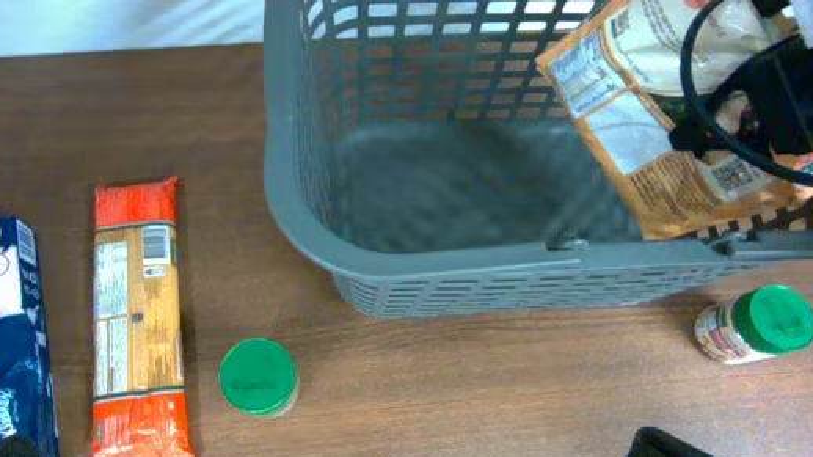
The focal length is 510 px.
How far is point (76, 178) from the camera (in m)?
0.591
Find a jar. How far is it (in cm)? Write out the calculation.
Pixel: (752, 329)
Endpoints: (746, 294), (765, 358)
Size in the image = √((765 − 746)² + (358 − 294)²) = 67 px
Real size ≈ 6.4 cm
Depth = focal length × real size / size in the image = 510 × 6.4 / 67 = 48.7 cm
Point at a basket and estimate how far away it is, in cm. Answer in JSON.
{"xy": [443, 197], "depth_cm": 57.1}
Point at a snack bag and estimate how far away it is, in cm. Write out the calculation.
Pixel: (138, 398)
Endpoints: (94, 329), (180, 323)
Size in the image = √((180 − 94)² + (329 − 323)²) = 86 px
Real size ≈ 8.5 cm
Depth = focal length × real size / size in the image = 510 × 8.5 / 86 = 50.4 cm
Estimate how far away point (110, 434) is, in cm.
8.5
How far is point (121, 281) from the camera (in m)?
0.523
